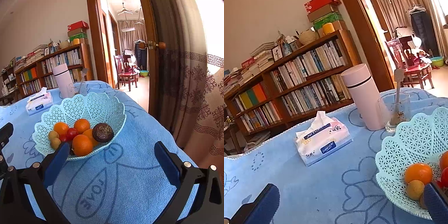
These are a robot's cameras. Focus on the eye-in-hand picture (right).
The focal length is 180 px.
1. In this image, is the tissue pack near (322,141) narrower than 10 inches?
yes
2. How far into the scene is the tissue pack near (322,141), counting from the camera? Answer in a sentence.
I'd say 16 inches.
